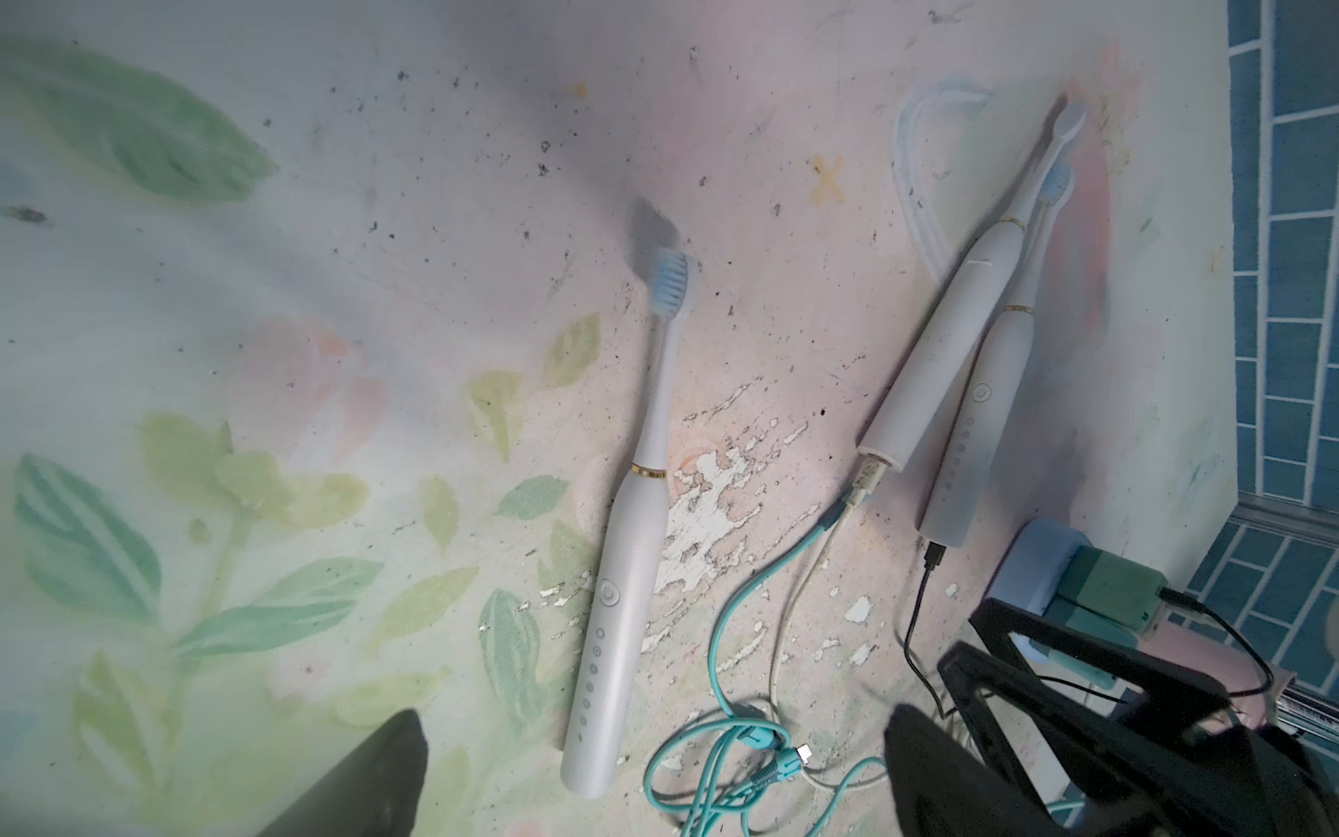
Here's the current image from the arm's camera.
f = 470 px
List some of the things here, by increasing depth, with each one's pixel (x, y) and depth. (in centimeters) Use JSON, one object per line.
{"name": "white electric toothbrush", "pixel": [637, 529], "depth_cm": 18.1}
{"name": "white electric toothbrush", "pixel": [948, 340], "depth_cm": 24.4}
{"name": "white cable", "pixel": [872, 470], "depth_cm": 24.6}
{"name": "teal cable", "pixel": [710, 803], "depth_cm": 26.5}
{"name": "white electric toothbrush", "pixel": [985, 408], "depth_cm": 27.5}
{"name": "green charger block", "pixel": [1115, 588], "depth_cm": 33.1}
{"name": "green charger block", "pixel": [1063, 612], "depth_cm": 34.6}
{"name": "light blue block", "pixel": [1028, 577], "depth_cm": 35.4}

